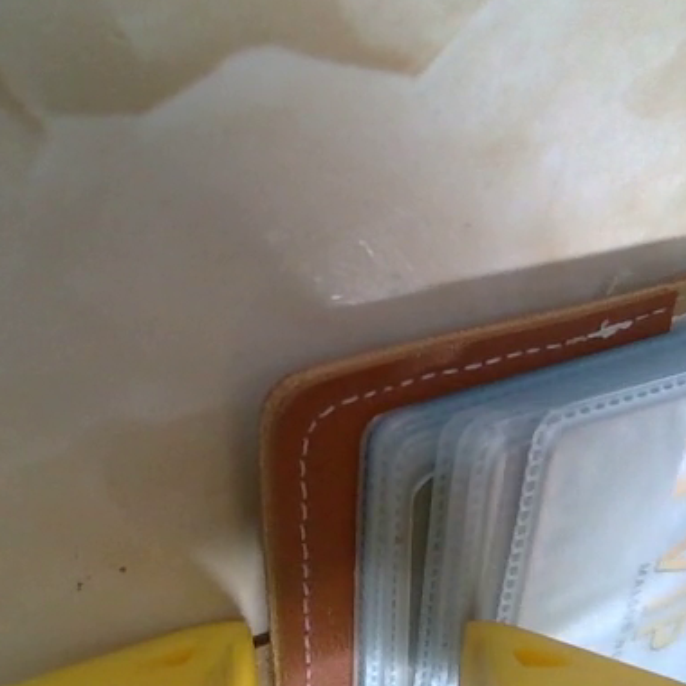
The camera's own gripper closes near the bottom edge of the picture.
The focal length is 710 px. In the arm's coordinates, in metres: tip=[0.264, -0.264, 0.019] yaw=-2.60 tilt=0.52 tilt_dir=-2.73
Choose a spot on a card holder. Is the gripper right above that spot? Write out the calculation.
Card holder: pixel (320, 410)
Going straight down, the gripper lands at: (353, 653)
Gap right in the picture ≈ -0.003 m
Gap up in the picture ≈ 0.038 m
Picture right, in the arm's axes = (cos(yaw), sin(yaw)) = (cos(-2.60), sin(-2.60)) = (-0.857, -0.516)
Picture up, in the arm's axes = (-sin(yaw), cos(yaw)) = (0.516, -0.857)
Move = gap right × picture right + gap up × picture up = -0.003 × (-0.857, -0.516) + 0.038 × (0.516, -0.857) = (0.022, -0.031) m
New position = tip + move = (0.264, -0.264) + (0.022, -0.031) = (0.286, -0.295) m
Distance to move = √(0.022² + (-0.031)²) = 0.038 m
Lined up (within 0.02 m)? 0.038 ≥ 0.02, so no
